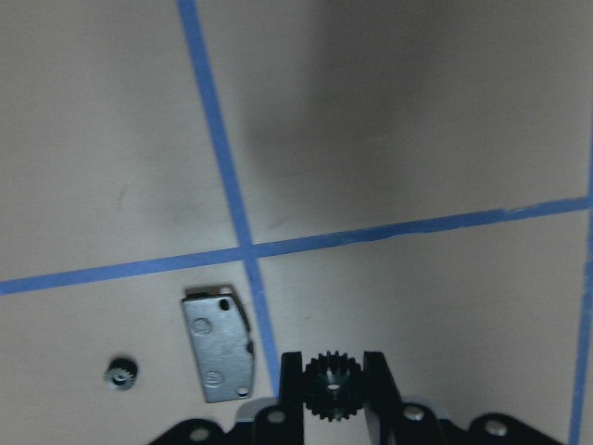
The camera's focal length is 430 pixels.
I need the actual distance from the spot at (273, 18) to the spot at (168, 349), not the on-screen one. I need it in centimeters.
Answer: 23 cm.
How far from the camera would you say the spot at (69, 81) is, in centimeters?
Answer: 25 cm.
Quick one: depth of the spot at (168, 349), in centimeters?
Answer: 31 cm.
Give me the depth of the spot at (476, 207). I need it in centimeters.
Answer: 29 cm.
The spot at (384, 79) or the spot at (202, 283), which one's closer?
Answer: The spot at (384, 79).
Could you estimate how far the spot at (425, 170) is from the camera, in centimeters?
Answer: 28 cm.
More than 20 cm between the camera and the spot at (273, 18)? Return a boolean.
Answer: True
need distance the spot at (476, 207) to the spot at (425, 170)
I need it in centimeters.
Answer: 5 cm.
